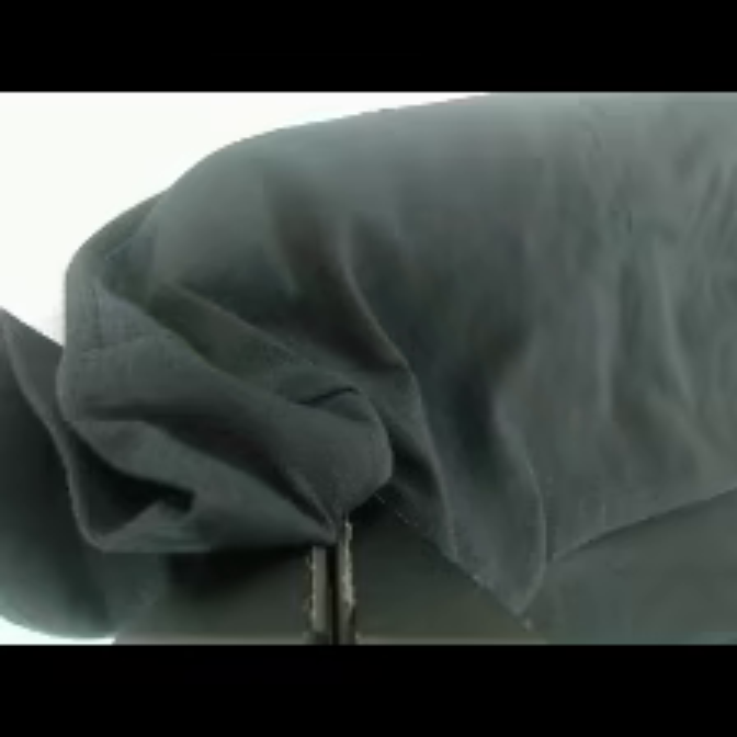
viewer distance to the surface at (47, 225) = 18.2 centimetres.
the surface at (225, 143) depth from viewpoint = 20.5 centimetres.
the surface at (225, 143) distance from the surface at (47, 264) = 5.6 centimetres.
the surface at (80, 156) camera range = 18.4 centimetres.
the surface at (152, 116) camera range = 19.3 centimetres.
